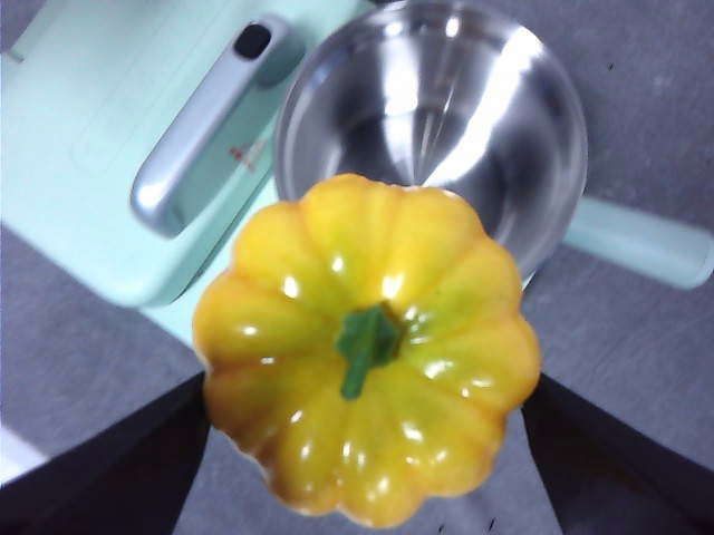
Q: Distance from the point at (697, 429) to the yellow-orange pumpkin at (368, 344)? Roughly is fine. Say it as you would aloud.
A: thirty-eight centimetres
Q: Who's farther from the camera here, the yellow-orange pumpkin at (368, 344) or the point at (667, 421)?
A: the point at (667, 421)
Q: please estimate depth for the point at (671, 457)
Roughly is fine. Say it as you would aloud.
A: eight centimetres
